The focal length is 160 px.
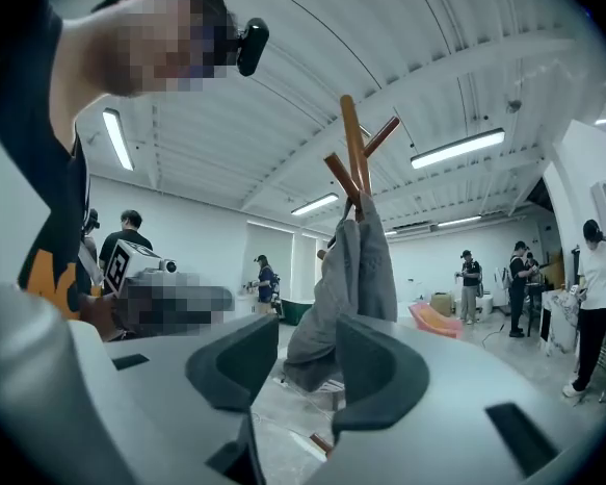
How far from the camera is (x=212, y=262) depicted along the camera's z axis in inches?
135.81

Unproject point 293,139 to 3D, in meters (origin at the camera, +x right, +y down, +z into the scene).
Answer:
(-0.157, -1.576, 2.145)

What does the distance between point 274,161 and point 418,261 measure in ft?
15.400

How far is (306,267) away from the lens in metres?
4.576

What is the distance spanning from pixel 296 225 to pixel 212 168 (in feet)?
8.672

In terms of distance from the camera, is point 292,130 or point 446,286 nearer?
point 292,130

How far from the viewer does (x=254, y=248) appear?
404.1 centimetres

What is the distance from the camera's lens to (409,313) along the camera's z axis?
186.0 centimetres

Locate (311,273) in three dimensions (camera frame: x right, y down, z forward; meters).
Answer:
(0.243, 0.915, 4.628)

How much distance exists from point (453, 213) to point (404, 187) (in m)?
2.233

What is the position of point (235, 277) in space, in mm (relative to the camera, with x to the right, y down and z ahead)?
(-1677, 872, 3723)

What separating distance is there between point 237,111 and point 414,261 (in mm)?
5446

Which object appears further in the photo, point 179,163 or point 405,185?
point 405,185

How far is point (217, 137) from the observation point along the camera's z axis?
79.25 inches

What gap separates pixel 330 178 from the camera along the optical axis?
115.18 inches

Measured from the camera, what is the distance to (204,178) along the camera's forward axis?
116.13 inches

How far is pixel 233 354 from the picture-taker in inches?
2.34

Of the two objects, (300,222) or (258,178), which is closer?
(258,178)

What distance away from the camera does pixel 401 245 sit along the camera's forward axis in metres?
4.393

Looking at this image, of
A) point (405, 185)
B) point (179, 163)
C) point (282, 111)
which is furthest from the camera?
point (405, 185)

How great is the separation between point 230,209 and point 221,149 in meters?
1.762

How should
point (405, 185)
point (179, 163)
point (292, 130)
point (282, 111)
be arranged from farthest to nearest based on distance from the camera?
point (405, 185) → point (179, 163) → point (292, 130) → point (282, 111)

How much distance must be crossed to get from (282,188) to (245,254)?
74.19 inches
